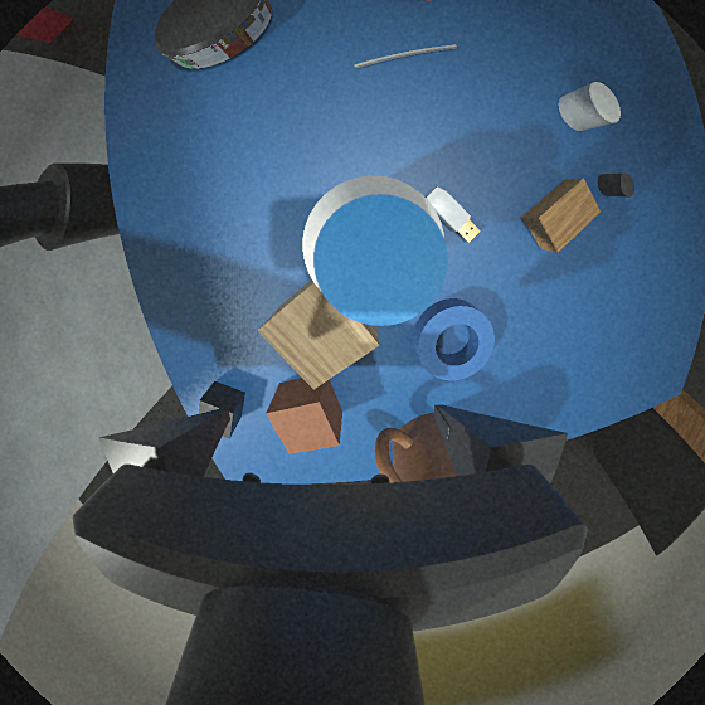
Q: how far away is the bottle at (375, 249) from the camera in this shot
Tell me briefly.
A: About 0.059 metres.
Q: Who is nearer to the camera, point (637, 447) or the cube at (317, 336)? Answer in a sentence.
A: The cube at (317, 336) sits closer.
Q: What depth does the camera see the plug at (452, 214) at? Answer in a sentence.
A: It's 0.160 metres away.
